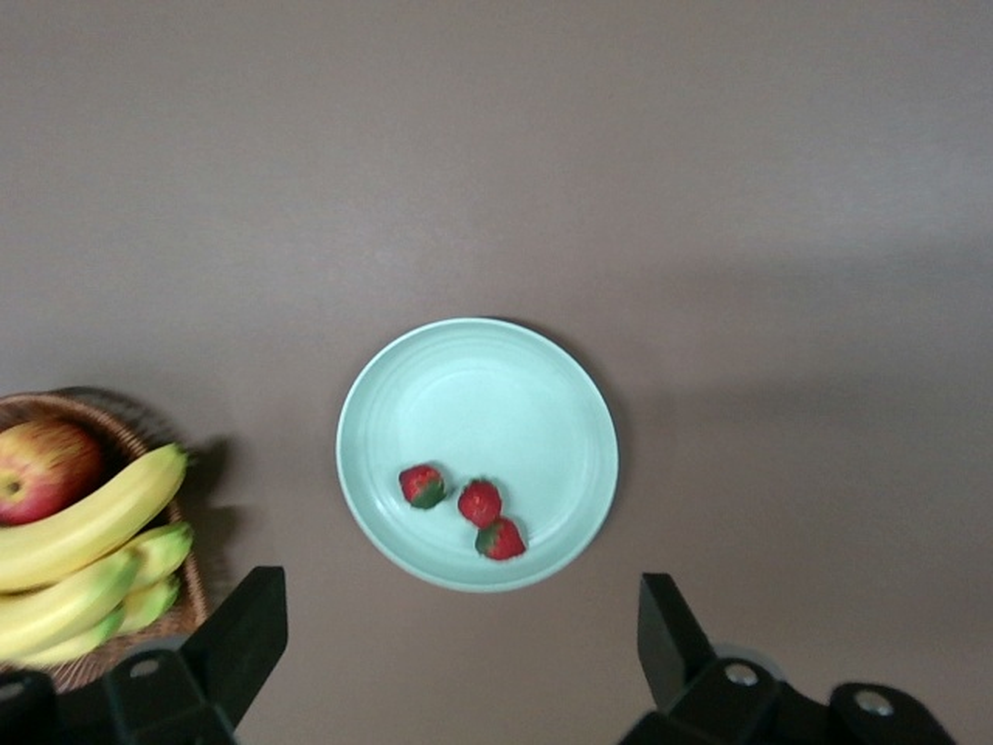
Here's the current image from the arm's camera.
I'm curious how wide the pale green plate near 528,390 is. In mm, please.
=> Around 198 mm, I'd say.
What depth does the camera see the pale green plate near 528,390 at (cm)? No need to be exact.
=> Close to 43 cm.
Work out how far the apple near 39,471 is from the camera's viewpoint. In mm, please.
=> Close to 408 mm.
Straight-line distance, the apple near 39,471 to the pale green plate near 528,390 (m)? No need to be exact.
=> Looks like 0.34 m.
